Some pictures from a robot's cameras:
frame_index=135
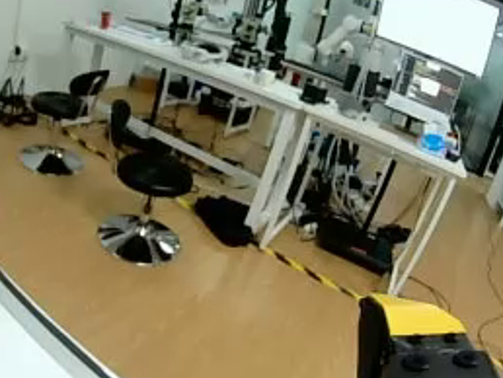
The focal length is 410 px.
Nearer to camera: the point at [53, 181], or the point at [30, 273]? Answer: The point at [30, 273]
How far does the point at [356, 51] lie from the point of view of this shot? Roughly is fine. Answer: 3.2 m
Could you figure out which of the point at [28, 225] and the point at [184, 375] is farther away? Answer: The point at [28, 225]
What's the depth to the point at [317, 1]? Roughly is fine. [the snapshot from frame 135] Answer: 5.1 m
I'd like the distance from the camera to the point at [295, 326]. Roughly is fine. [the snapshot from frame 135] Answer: 1.7 m
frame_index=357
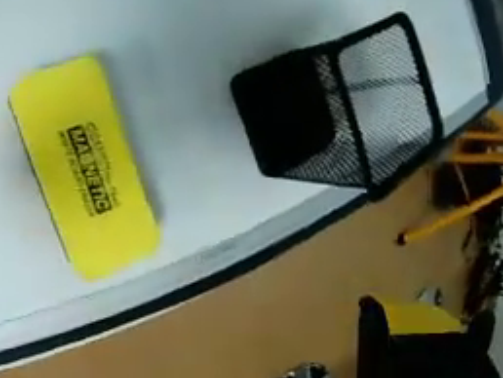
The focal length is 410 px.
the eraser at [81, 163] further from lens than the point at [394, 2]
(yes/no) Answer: No
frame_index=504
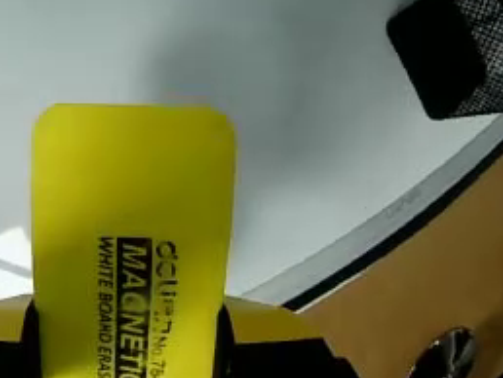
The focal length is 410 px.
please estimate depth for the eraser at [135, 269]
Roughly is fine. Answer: 0.1 m
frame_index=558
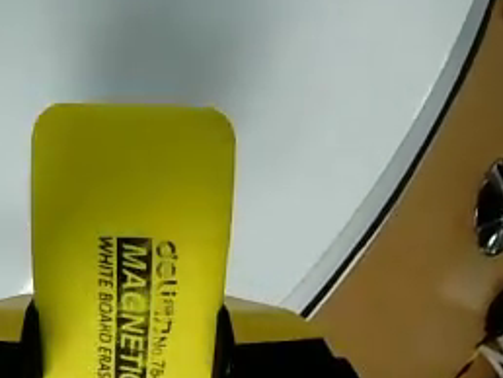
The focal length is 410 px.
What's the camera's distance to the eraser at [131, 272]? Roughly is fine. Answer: 0.1 m
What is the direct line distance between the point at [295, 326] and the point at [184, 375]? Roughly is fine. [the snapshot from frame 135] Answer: 0.6 m
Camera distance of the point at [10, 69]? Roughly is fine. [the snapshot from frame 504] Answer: 0.2 m
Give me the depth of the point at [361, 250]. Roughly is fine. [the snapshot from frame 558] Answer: 0.3 m
